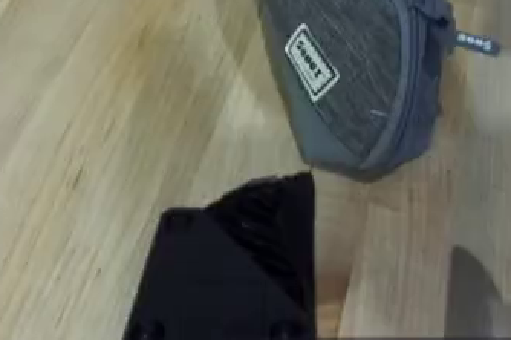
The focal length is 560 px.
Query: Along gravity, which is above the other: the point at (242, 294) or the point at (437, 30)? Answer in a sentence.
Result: Of the point at (242, 294) and the point at (437, 30), the point at (242, 294) is higher.
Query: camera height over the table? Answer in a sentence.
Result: The camera is 27.2 centimeters above the table.
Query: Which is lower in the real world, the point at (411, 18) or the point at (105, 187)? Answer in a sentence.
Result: Of the point at (411, 18) and the point at (105, 187), the point at (105, 187) is lower.
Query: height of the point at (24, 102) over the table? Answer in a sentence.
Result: Relative to the table, the height of the point at (24, 102) is 0.0 centimeters.
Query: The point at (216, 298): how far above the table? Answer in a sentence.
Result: Measured up from the table, the point at (216, 298) is at 17.9 centimeters.
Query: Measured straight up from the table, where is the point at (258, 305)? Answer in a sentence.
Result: The point at (258, 305) is 18.2 centimeters above the table.
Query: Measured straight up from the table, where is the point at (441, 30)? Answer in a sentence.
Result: Measured up from the table, the point at (441, 30) is at 8.0 centimeters.
